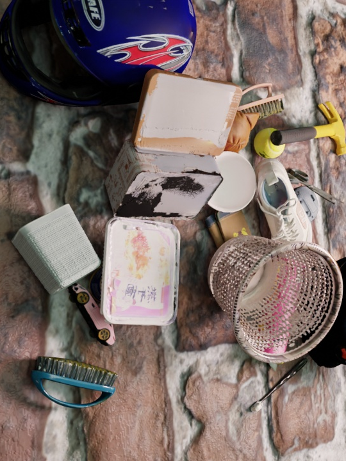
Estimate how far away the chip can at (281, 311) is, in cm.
121.3
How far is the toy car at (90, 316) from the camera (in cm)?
98.8
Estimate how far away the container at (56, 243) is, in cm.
93.8
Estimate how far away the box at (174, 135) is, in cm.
100.6
